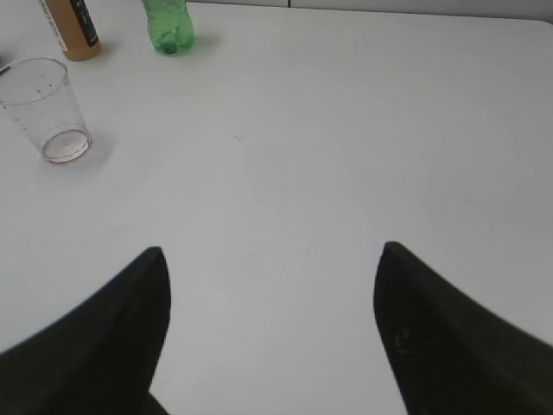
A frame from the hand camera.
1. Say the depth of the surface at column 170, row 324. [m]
approximately 0.337 m
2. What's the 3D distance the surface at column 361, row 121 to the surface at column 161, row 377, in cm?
approximately 33.3 cm
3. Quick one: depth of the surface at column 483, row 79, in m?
approximately 0.527 m
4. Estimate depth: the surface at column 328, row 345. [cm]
approximately 32.7 cm
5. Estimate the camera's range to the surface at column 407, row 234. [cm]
approximately 39.1 cm
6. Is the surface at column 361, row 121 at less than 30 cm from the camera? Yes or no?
no
